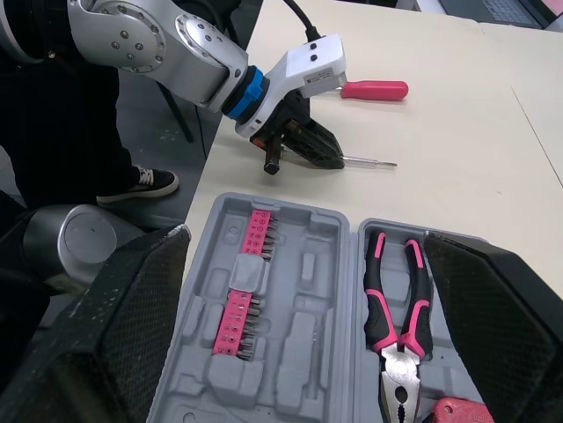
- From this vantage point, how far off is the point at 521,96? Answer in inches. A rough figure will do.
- 19 in
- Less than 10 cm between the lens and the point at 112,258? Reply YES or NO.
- YES
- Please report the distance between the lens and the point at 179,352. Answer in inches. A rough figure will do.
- 9 in
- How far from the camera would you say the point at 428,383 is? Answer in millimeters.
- 228 mm
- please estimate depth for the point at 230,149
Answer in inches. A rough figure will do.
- 14 in
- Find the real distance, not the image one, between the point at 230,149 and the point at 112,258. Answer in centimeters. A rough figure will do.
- 31 cm
